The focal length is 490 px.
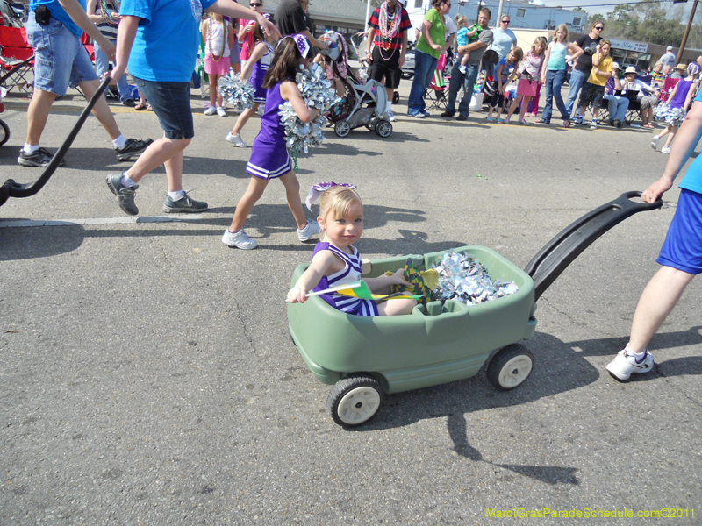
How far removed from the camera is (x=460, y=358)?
8.07 feet

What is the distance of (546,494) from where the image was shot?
207cm

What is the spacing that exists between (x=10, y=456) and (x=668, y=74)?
67.0ft

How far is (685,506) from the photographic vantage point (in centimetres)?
206

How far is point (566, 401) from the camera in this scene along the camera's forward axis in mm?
2629

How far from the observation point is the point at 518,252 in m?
4.35

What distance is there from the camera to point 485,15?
9.88 m

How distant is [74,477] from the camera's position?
197 cm

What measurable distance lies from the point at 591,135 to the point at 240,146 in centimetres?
783

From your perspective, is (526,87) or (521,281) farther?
(526,87)

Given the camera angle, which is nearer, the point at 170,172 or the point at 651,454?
the point at 651,454

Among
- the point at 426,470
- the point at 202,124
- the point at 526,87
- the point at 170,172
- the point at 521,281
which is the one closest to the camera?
the point at 426,470

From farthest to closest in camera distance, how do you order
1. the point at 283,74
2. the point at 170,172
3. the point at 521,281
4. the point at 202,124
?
the point at 202,124, the point at 170,172, the point at 283,74, the point at 521,281

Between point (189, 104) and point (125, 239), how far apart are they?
1.23 m

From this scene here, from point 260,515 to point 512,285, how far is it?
1701mm

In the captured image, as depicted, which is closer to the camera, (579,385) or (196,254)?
(579,385)

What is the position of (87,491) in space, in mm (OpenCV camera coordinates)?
(-1037, 899, 1917)

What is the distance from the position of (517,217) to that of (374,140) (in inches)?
137

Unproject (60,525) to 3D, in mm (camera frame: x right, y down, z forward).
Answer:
(-1059, 960, 1780)

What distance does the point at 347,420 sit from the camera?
2.31 m

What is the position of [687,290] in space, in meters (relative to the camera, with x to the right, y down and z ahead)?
(2.76, 0.23, 4.00)

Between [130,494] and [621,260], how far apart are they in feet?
14.0

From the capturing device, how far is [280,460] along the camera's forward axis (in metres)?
2.13
